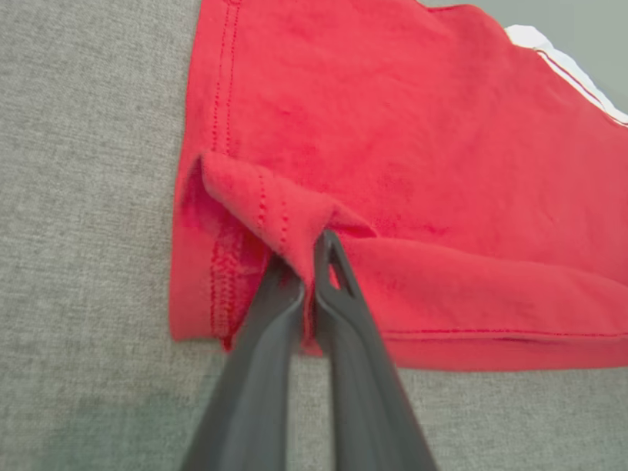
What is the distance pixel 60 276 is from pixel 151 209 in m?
0.033

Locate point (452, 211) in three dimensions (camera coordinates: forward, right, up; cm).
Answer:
(18.9, 6.9, 1.2)

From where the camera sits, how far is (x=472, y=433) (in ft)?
0.491

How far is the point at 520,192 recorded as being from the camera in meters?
0.222

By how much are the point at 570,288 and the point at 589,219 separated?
0.083m

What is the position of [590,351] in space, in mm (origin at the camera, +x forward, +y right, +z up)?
(198, 143, -60)

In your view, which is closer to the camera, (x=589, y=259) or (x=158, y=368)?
(x=158, y=368)

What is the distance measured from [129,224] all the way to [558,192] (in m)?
0.248

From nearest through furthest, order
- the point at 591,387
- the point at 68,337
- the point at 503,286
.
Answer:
the point at 68,337 → the point at 503,286 → the point at 591,387

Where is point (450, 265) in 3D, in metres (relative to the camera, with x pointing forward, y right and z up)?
(0.156, 0.056, -0.012)

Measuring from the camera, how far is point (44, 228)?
0.348 feet

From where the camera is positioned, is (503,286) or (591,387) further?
(591,387)

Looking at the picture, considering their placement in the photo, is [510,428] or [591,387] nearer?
[510,428]

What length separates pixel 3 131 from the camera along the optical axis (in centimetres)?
10.9

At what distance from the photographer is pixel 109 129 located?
0.409 feet

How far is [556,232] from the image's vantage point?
0.738 feet

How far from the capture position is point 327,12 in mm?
204

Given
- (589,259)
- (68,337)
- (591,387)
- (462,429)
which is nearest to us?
(68,337)

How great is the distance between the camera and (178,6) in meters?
0.158

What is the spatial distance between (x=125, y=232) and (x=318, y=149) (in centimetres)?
8.7

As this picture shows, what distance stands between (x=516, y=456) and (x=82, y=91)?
0.715ft

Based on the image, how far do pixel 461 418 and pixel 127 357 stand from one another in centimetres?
12.4

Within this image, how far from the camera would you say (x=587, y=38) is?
2.230 feet
